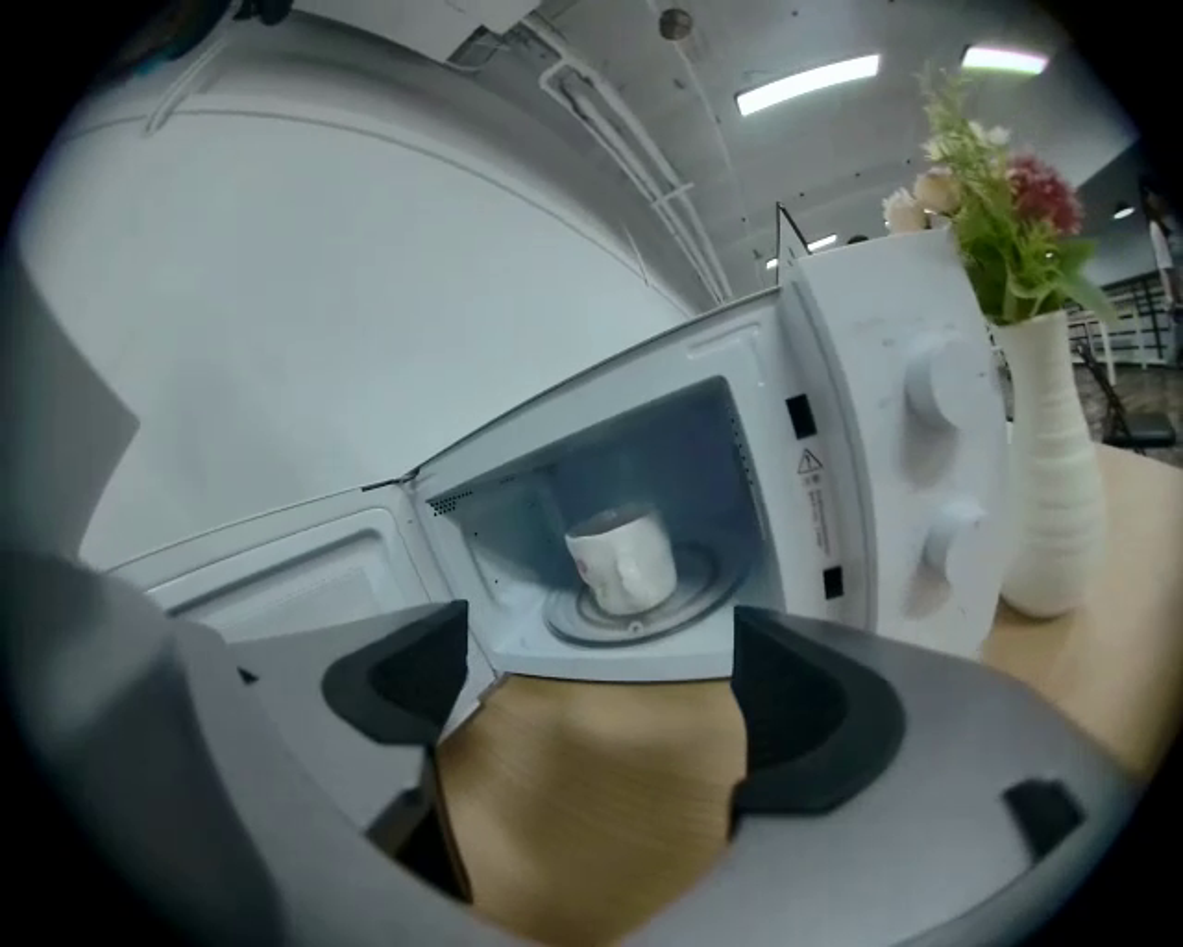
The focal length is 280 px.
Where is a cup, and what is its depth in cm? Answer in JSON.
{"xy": [620, 553], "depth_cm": 22.7}
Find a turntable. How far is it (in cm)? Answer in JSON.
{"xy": [636, 622], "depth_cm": 24.4}
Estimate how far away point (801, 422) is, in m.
0.129
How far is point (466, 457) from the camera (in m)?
0.217
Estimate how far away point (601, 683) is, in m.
0.233
